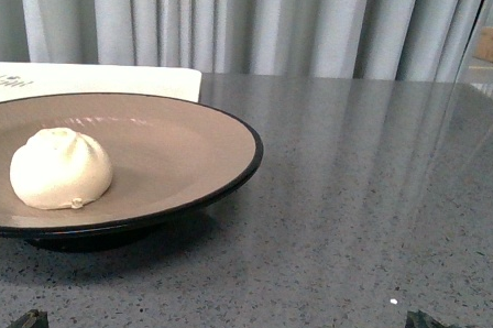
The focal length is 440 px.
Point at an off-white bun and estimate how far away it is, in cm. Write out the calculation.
Pixel: (61, 170)
Edges: (10, 168), (111, 168)
Size in pixels = 111 - 10 = 101 px
Real size ≈ 5.7 cm
Distance = focal length · real size / size in pixels = 440 · 5.7 / 101 = 24.8 cm
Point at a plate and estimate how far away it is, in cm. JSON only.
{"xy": [179, 154], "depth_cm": 31.2}
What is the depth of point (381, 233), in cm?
27.9
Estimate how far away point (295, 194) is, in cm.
32.7
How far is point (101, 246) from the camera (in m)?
0.262
